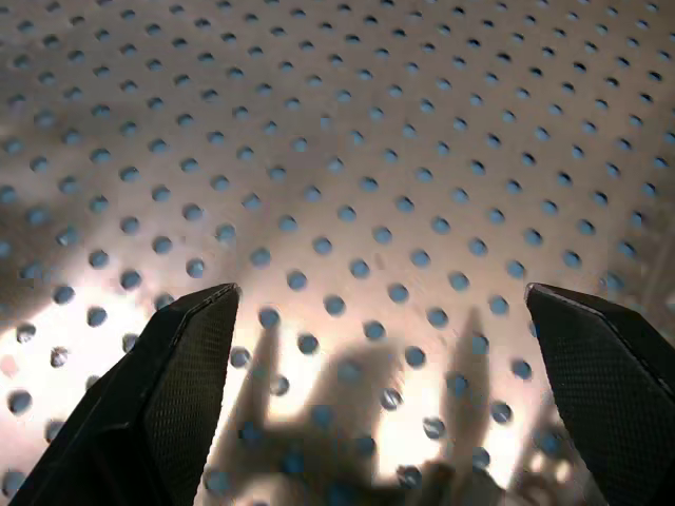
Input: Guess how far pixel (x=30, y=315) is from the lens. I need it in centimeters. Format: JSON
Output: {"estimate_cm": 13.8}
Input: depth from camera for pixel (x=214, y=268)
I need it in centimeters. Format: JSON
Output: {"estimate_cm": 15.0}
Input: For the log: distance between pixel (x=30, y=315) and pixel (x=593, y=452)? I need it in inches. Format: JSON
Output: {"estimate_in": 6.4}
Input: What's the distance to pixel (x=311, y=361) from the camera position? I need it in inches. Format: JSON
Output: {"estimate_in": 5.5}
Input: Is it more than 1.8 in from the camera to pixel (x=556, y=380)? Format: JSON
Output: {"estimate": true}
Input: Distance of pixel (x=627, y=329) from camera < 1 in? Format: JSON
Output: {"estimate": false}
